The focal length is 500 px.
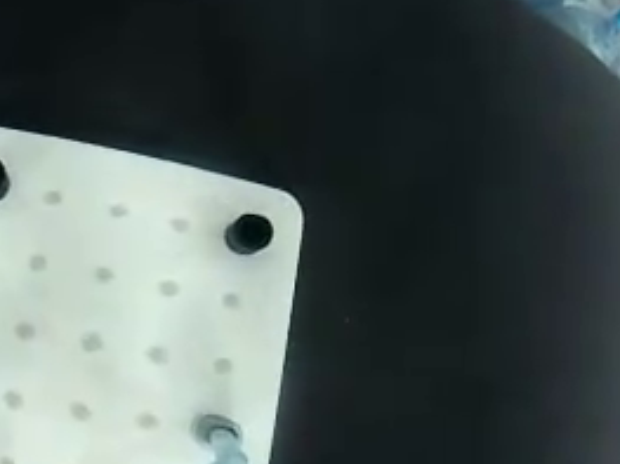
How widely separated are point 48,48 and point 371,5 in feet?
0.47

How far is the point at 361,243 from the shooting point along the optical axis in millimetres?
183

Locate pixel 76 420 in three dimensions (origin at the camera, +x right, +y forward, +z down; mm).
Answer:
(-65, 121, 51)

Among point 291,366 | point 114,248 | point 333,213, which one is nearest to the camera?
point 114,248

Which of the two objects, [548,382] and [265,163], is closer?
[265,163]

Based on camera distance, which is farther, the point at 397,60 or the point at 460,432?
the point at 397,60

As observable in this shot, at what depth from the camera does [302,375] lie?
0.528 feet

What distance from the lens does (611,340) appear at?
25.5 cm

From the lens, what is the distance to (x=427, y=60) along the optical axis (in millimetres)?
225

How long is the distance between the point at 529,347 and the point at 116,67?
21.0 centimetres

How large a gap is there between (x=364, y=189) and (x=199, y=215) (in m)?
0.07

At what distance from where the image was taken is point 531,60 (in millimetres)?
272

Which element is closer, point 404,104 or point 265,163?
point 265,163

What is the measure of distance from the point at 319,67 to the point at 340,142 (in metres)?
0.03

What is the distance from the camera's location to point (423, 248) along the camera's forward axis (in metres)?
0.20

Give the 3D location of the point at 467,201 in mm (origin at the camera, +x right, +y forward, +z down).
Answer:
(70, 214, -15)

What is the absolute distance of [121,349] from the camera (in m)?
0.13

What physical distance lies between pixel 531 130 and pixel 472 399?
148mm

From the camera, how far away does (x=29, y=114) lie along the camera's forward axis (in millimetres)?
140

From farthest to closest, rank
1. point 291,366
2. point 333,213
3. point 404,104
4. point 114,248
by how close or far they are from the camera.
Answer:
point 404,104, point 333,213, point 291,366, point 114,248

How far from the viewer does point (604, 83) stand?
320 millimetres

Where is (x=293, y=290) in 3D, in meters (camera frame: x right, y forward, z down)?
(-0.005, 0.161, 0.019)

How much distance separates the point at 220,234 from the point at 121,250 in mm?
31
